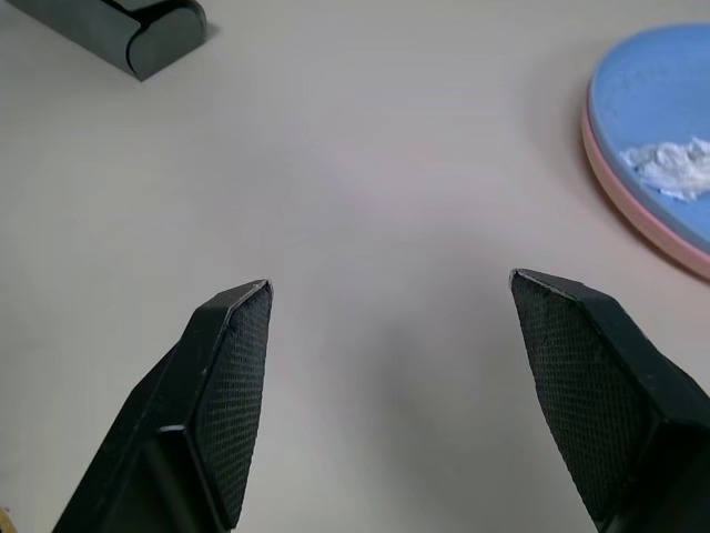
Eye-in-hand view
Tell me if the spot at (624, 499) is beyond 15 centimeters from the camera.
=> No
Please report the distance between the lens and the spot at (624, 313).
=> The spot at (624, 313) sits about 0.070 meters away.
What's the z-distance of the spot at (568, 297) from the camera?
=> The camera is 0.076 meters from the spot at (568, 297).
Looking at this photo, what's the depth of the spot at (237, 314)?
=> Roughly 0.077 meters from the viewpoint.
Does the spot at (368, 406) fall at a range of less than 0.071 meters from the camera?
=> No
